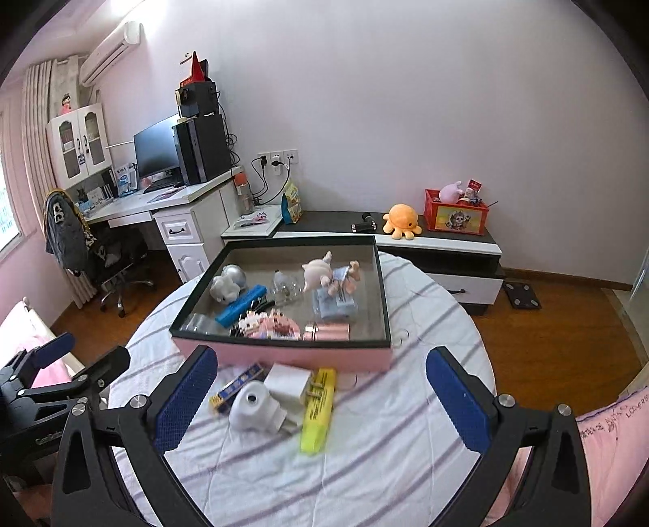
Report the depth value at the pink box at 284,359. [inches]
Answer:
about 10.9 inches
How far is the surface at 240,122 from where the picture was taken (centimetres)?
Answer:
about 123.9 centimetres
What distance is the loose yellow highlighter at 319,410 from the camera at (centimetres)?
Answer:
about 23.7 centimetres
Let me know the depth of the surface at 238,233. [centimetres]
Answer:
about 127.5 centimetres
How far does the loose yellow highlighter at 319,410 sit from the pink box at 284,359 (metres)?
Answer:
about 0.072 metres
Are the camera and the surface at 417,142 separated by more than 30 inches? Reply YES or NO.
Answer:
YES
